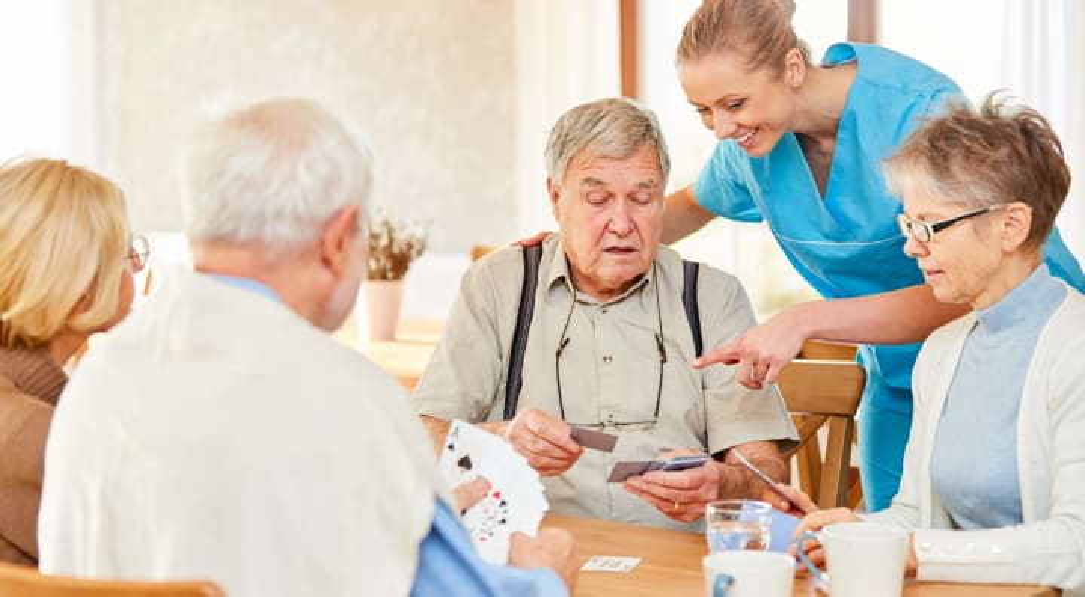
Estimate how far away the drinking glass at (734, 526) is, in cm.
188.4
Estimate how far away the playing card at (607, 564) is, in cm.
202.9
